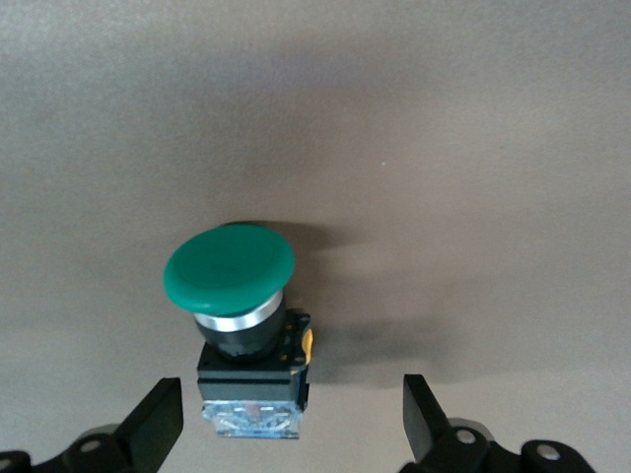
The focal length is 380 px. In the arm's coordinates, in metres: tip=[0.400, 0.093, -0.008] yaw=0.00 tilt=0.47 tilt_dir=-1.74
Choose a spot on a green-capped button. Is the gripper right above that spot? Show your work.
Green-capped button: at (231, 266)
Where the gripper would land: (294, 385)
Gap right in the image ~ -0.014 m
Gap up in the image ~ 0.073 m
Image right, in the arm's axes = (cos(yaw), sin(yaw)) = (cos(0.00), sin(0.00)) = (1.000, 0.000)
Image up, in the arm's axes = (-sin(yaw), cos(yaw)) = (0.000, 1.000)
Move = gap right * image right + gap up * image up = -0.014 * (1.000, 0.000) + 0.073 * (0.000, 1.000) = (-0.014, 0.073) m
New position = tip + move = (0.400, 0.093) + (-0.014, 0.073) = (0.386, 0.166) m
Length of the move = sqrt((-0.014)**2 + 0.073**2) = 0.074 m
Lined up (within 0.02 m)? 0.074 >= 0.02, so no
